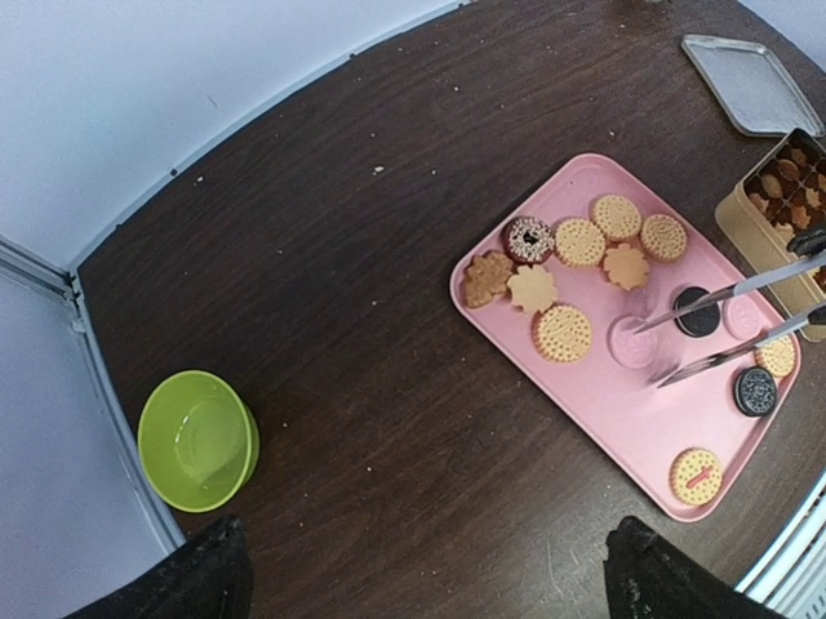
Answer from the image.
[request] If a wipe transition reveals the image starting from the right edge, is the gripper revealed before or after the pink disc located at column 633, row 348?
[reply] After.
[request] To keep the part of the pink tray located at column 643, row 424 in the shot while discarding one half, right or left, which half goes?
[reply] Left.
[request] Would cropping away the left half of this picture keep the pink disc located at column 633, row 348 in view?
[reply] Yes.
